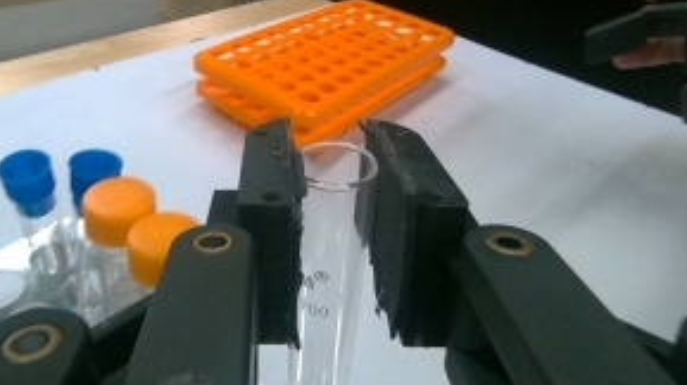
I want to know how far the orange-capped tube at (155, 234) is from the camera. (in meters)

about 0.135 m

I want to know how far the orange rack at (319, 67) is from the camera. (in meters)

about 0.421 m

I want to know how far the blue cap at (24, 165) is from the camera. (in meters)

about 0.166 m

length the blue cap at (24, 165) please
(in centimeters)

about 2.1 cm

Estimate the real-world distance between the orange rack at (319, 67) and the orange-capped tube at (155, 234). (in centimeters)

about 30.8 cm

